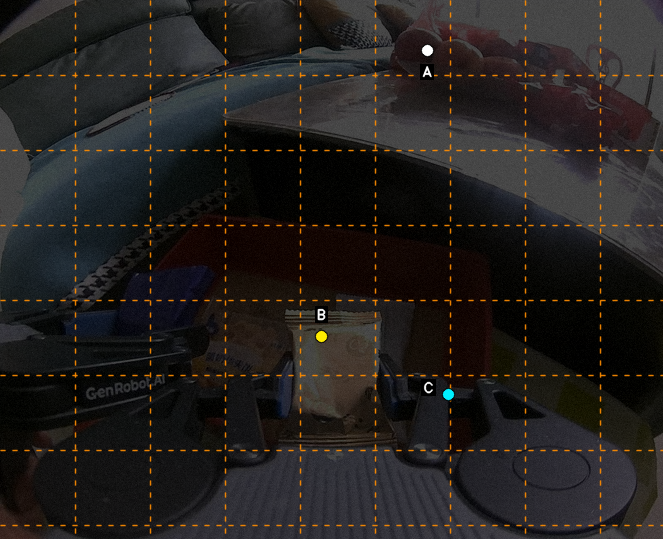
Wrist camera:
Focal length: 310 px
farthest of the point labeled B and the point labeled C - the point labeled B
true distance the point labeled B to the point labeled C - 65 mm
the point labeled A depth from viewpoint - 354 mm
